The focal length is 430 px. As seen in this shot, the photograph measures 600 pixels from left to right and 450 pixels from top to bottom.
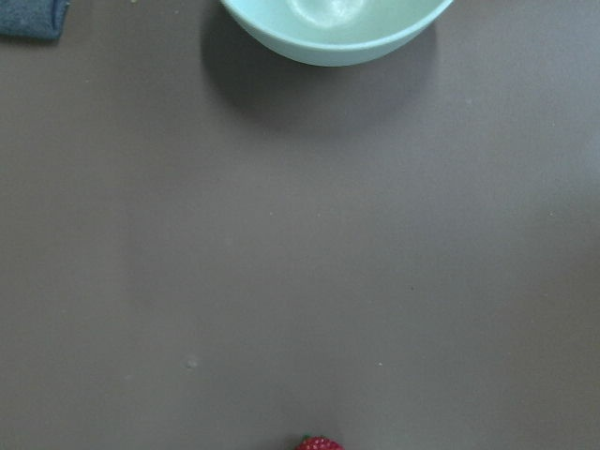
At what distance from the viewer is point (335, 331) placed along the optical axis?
233mm

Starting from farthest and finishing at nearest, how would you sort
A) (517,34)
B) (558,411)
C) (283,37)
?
(517,34), (558,411), (283,37)

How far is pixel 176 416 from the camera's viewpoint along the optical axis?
9.00 inches

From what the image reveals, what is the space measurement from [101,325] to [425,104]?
0.709 ft

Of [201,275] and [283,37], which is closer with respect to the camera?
[283,37]

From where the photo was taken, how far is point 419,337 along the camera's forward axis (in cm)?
23.2

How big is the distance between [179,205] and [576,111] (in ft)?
0.751

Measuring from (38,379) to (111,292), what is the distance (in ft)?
0.193

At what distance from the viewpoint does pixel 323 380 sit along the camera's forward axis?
23.0cm

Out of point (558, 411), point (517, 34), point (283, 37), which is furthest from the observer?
point (517, 34)

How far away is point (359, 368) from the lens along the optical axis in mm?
231

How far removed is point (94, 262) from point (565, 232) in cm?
25.9

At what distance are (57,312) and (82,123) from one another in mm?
106

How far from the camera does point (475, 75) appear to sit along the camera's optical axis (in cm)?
24.6

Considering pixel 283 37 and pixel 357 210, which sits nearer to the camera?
pixel 283 37

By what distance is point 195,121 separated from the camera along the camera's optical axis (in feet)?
0.804

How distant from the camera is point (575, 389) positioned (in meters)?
0.229

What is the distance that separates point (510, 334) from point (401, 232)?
79 mm

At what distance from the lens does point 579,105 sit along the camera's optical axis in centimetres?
24.4

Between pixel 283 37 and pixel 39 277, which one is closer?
pixel 283 37

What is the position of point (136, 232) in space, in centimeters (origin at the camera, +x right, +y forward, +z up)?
(-9.1, 23.9, -0.5)

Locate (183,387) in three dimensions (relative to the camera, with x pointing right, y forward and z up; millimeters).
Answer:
(-63, 230, -87)

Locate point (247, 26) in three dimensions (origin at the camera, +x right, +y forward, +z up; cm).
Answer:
(-2.5, 20.2, 9.2)
